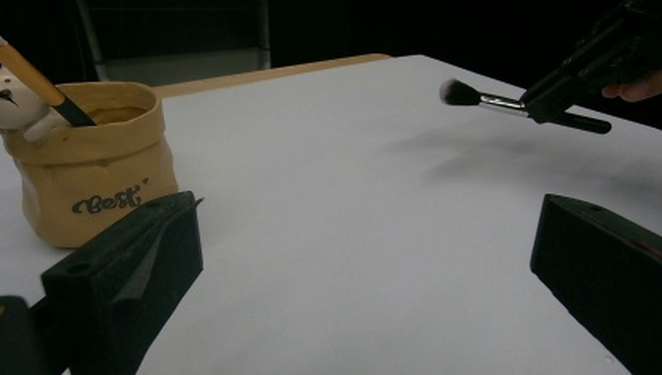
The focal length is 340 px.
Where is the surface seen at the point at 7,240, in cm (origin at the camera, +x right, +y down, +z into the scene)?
(-19.5, 3.2, 20.6)

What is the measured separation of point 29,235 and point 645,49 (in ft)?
1.380

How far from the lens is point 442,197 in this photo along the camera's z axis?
0.909 feet

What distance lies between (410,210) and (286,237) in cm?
9.8

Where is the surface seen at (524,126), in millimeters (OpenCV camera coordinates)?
(235, -74, 412)

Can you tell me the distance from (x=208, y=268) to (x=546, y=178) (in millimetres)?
300

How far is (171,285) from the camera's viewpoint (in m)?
0.075

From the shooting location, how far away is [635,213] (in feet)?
0.923

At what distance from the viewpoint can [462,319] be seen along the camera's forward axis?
0.186 m

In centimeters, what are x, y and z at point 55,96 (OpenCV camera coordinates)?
(-11.9, -3.9, 14.8)

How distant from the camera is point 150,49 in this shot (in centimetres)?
149.6

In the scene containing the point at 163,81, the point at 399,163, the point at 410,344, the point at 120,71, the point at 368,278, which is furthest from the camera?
the point at 163,81

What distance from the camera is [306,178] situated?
0.284 meters

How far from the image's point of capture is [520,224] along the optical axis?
25.8cm

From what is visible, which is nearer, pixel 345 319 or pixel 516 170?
pixel 345 319

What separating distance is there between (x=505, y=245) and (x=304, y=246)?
14.0cm

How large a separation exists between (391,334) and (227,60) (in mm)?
1791

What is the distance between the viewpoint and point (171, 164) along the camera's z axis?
0.736 ft

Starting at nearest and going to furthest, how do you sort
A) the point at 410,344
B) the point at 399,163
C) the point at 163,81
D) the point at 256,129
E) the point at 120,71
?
the point at 410,344 < the point at 399,163 < the point at 256,129 < the point at 120,71 < the point at 163,81

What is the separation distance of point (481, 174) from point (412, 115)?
131mm

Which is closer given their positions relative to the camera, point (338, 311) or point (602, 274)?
point (602, 274)

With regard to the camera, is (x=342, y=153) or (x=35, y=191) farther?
(x=342, y=153)

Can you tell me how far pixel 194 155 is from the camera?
0.301 m
